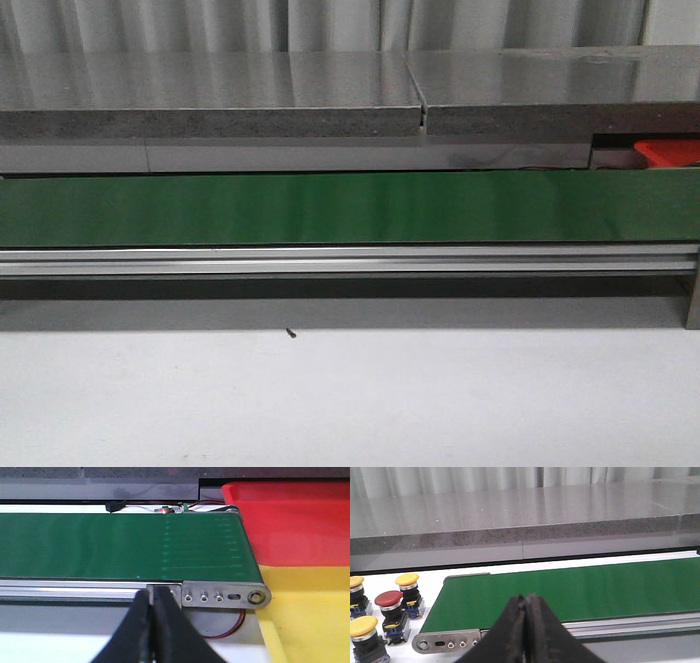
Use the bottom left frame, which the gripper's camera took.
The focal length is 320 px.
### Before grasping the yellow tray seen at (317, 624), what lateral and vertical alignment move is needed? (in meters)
0.170 to the right, 0.146 down

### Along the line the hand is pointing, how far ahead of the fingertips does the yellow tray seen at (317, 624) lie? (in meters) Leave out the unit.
0.187

